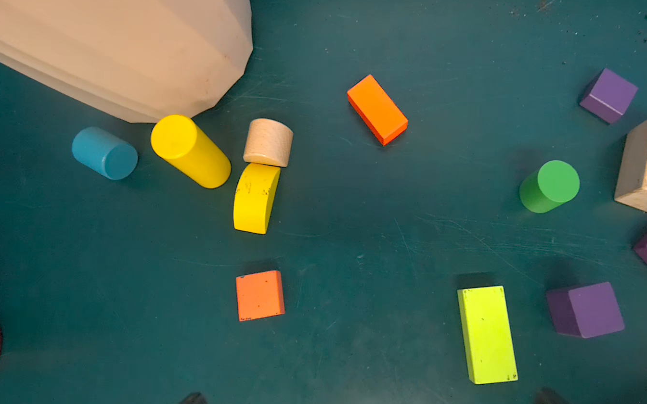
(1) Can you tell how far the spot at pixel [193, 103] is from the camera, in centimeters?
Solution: Approximately 26.7 cm
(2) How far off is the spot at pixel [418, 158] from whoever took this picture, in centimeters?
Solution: Approximately 25.7 cm
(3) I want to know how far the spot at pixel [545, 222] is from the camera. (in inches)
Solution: Approximately 9.1 in
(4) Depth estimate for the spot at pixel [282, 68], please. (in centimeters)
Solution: Approximately 29.3 cm
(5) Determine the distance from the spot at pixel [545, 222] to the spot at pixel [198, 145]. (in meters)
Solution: Approximately 0.257 m
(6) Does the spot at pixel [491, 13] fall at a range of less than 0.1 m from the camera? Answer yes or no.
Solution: No
